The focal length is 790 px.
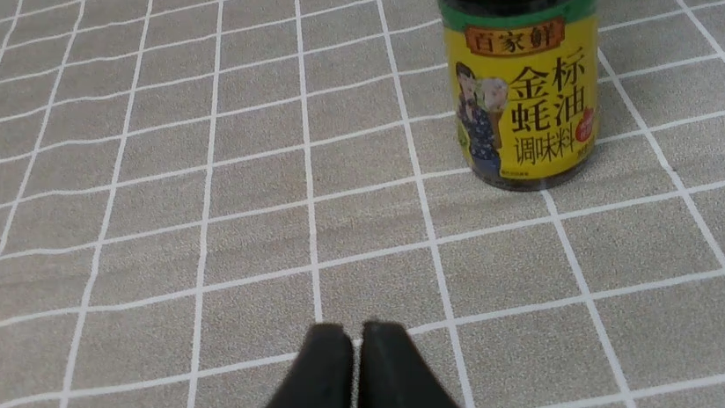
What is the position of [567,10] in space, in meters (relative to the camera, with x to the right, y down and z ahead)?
(0.070, -0.066, 0.273)

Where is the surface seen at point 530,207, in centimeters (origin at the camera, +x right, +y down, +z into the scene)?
(6.7, 0.1, 31.9)

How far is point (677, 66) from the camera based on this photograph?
1.192 ft

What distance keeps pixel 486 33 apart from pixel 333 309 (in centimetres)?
11.5

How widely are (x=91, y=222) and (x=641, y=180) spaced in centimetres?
24.0

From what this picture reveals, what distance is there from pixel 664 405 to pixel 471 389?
0.194ft

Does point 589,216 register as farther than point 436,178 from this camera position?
No

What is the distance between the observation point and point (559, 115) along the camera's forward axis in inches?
11.81

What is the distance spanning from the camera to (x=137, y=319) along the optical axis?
0.316 metres

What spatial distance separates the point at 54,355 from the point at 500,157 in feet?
0.630

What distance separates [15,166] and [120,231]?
9.4 cm

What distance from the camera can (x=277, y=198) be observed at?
35.1 centimetres

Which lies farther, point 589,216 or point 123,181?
point 123,181

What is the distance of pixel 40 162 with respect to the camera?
1.333 feet

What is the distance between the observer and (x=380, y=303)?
0.298m

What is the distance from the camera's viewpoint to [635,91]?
357mm

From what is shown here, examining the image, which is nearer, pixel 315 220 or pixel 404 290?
pixel 404 290

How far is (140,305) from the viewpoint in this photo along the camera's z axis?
1.053 ft

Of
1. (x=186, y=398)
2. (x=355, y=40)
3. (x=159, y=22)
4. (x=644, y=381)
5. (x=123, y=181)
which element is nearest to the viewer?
(x=644, y=381)

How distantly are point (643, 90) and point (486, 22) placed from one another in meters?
0.114

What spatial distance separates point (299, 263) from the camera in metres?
0.321

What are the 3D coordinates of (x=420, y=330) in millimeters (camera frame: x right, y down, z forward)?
(21, 45, 287)

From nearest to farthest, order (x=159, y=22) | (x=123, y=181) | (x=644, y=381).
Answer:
(x=644, y=381) → (x=123, y=181) → (x=159, y=22)
